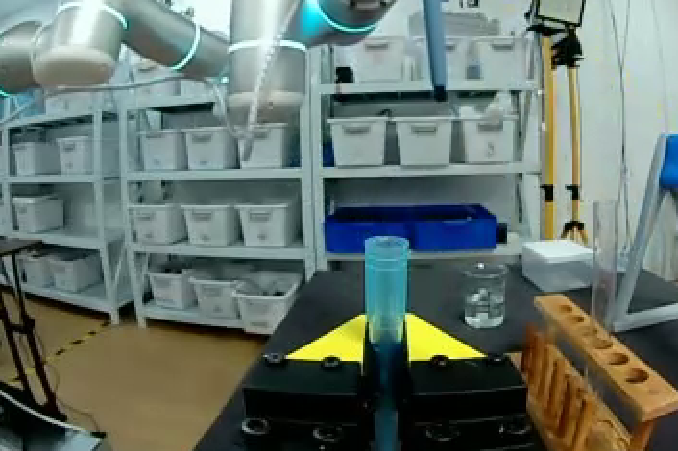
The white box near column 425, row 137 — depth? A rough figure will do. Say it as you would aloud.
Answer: Six feet.
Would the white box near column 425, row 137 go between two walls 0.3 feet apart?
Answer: Nope.
